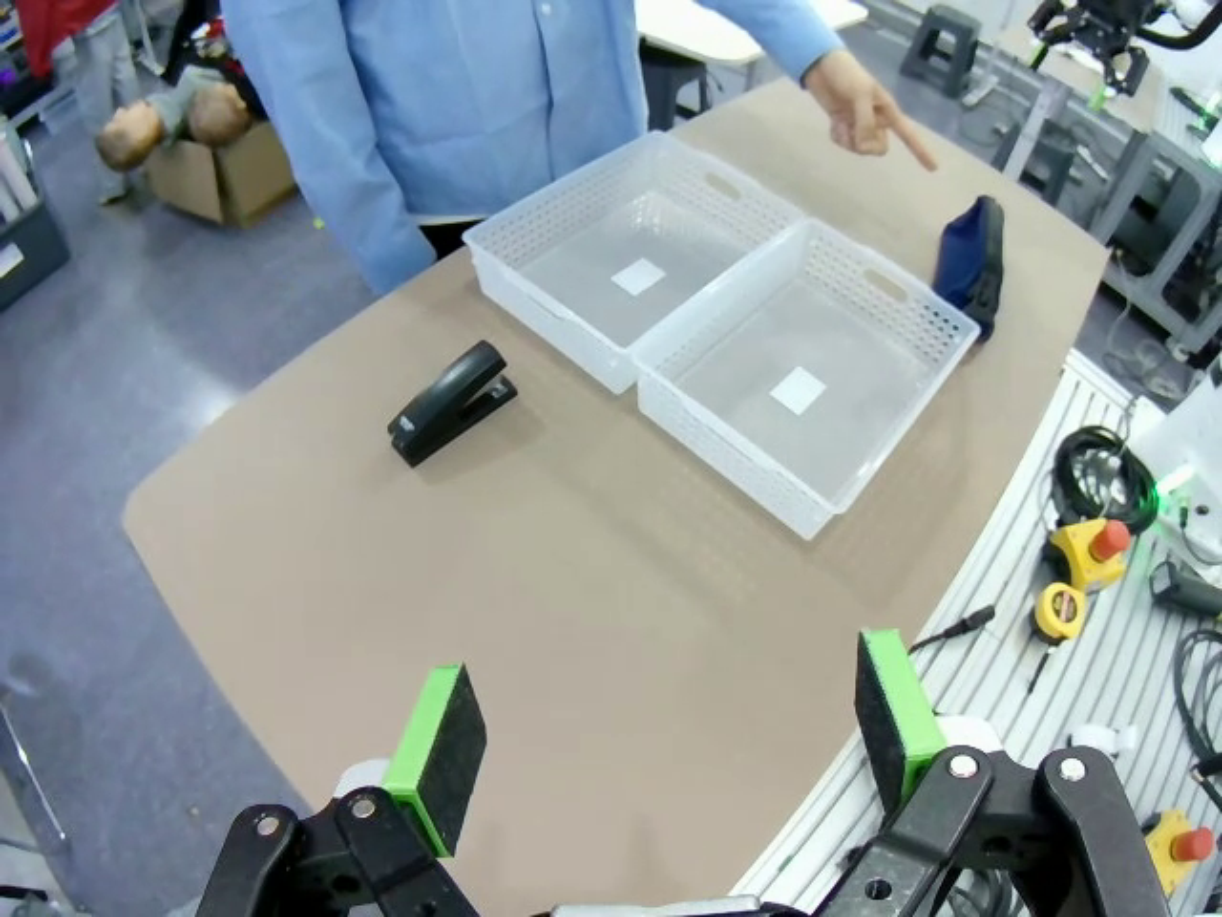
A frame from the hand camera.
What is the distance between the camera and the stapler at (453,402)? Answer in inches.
~22.1 inches
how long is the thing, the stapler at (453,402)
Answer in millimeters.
~117 millimeters
